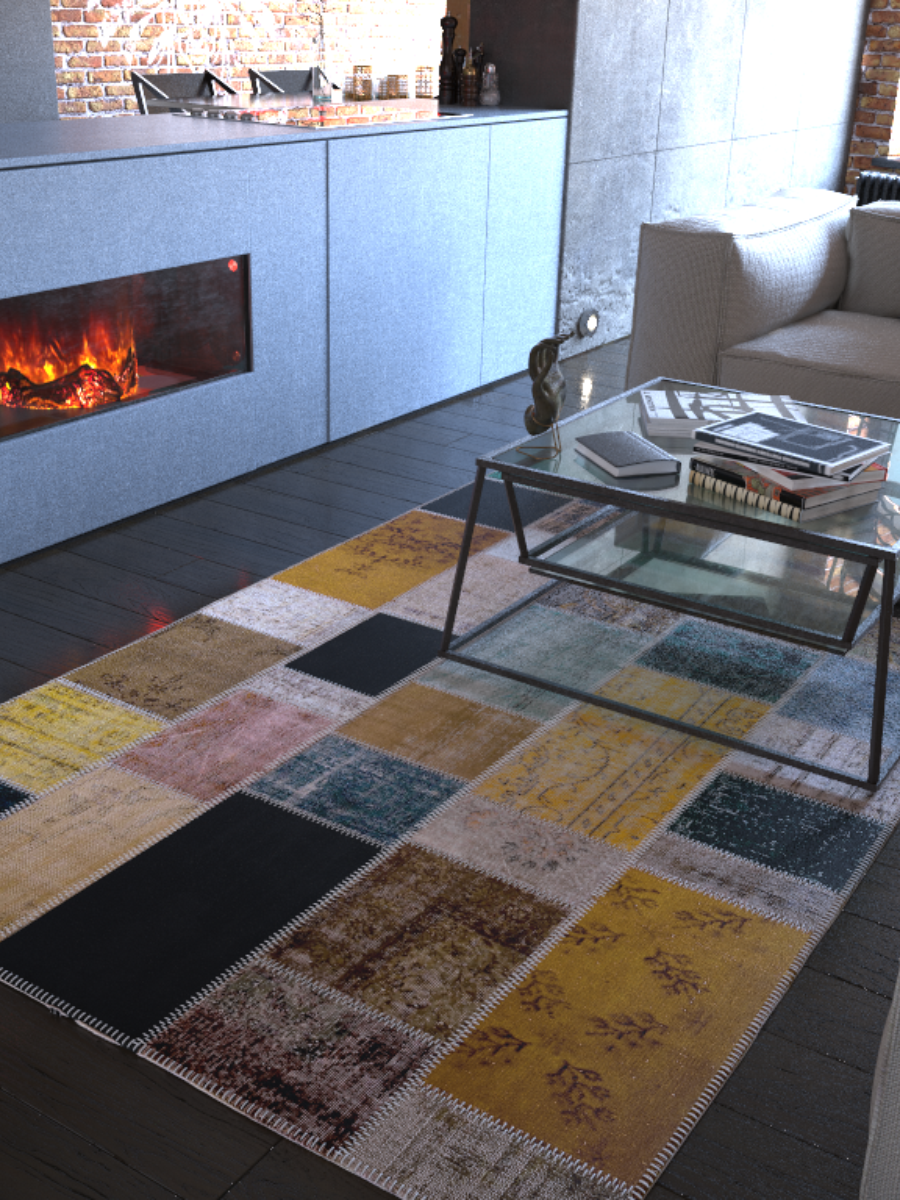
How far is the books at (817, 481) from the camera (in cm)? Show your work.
Edges: (749, 468), (888, 470)
Real size ~ 23.6 cm
Apparent size = sqrt((888 - 749)**2 + (470 - 468)**2) = 139 px
Focal length ~ 1390 px
Depth = focal length * real size / apparent size = 1390 * 23.6 / 139 = 236.0 cm
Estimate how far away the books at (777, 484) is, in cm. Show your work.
Edges: (692, 480), (879, 490)
Real size ~ 31.8 cm
Apparent size = sqrt((879 - 692)**2 + (490 - 480)**2) = 187 px
Depth = focal length * real size / apparent size = 1390 * 31.8 / 187 = 236.4 cm
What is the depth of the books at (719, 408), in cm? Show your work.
Edges: (640, 412), (802, 413)
Real size ~ 32.0 cm
Apparent size = sqrt((802 - 640)**2 + (413 - 412)**2) = 162 px
Depth = focal length * real size / apparent size = 1390 * 32.0 / 162 = 274.6 cm
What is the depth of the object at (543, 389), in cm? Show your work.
Edges: (545, 338), (539, 458)
Real size ~ 21.5 cm
Apparent size = sqrt((545 - 539)**2 + (458 - 338)**2) = 120 px
Depth = focal length * real size / apparent size = 1390 * 21.5 / 120 = 249.0 cm
